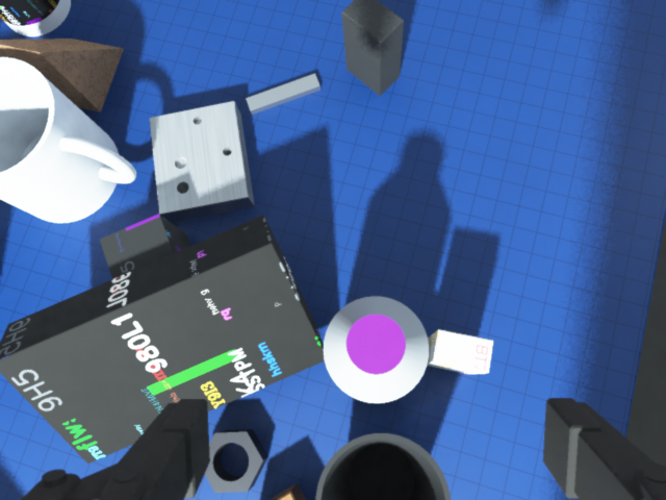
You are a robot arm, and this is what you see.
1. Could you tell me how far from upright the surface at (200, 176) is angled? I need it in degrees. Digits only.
90
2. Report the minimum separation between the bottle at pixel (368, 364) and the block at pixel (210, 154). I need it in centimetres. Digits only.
11.9
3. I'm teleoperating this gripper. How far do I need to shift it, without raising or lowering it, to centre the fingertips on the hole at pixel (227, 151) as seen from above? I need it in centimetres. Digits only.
21.6
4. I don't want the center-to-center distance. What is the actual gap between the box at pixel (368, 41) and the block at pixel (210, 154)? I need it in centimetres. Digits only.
9.5
